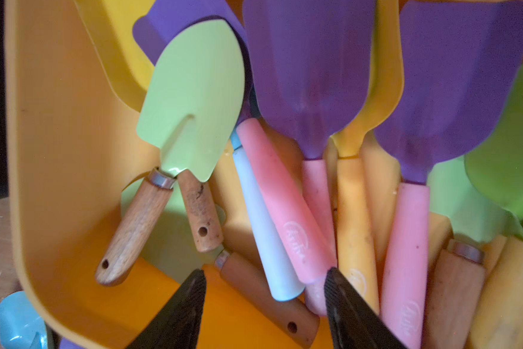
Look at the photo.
- If you reflected this image in a mirror held along its side edge, would the reflection show the purple-bladed shovel near (308, 31) to the left or right of the purple shovel near (465, 42)?
- right
- If a divider were set up midway between the handle near (403, 287) and the purple-bladed shovel near (308, 31), which compartment would the purple-bladed shovel near (308, 31) end up in, from the camera's view: right or left?
- left
- Which of the purple shovel near (465, 42) or the handle near (403, 287) survives longer if the picture is cropped downward from its top?
- the handle
